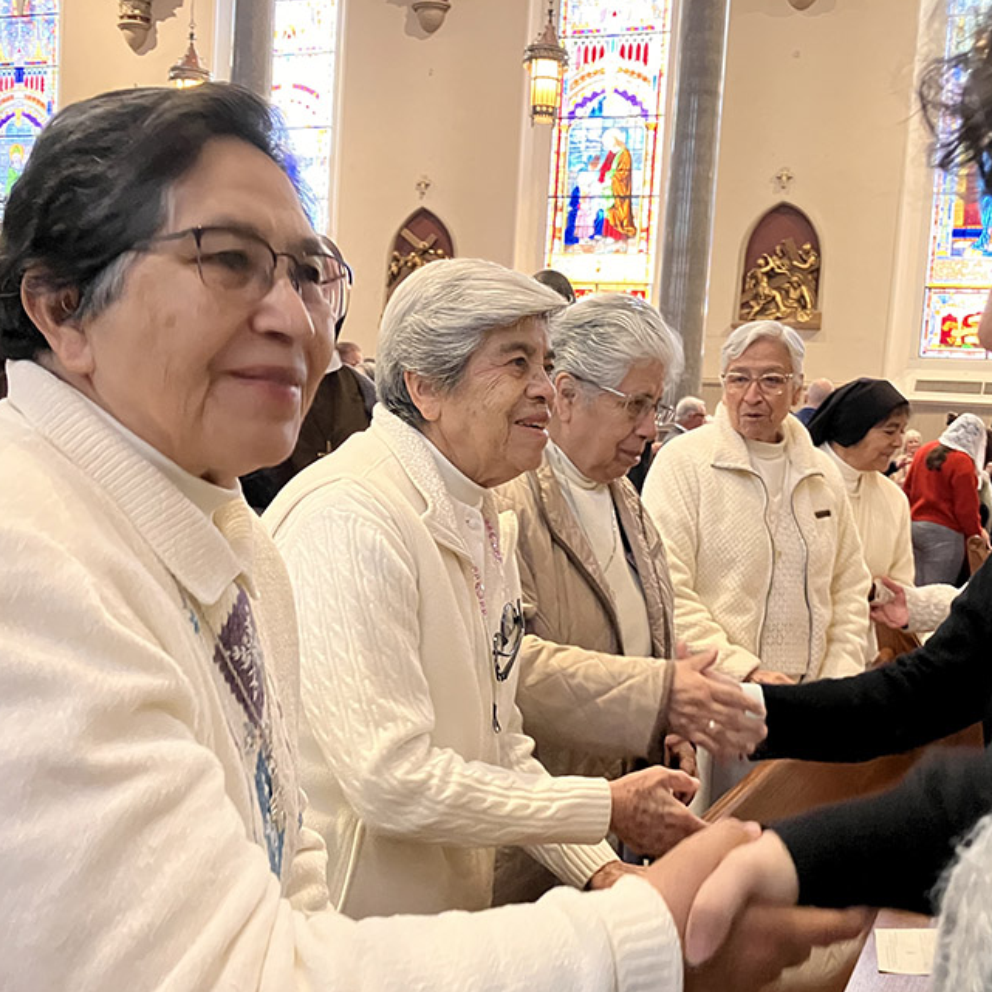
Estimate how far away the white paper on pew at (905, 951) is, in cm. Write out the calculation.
Edge pixels: (875, 949), (935, 949)
Real size ≈ 9.3 cm
Size in the image = 935 - 875 = 60 px
Focal length ≈ 1210 px
Distance = focal length × real size / size in the image = 1210 × 9.3 / 60 = 187.6 cm
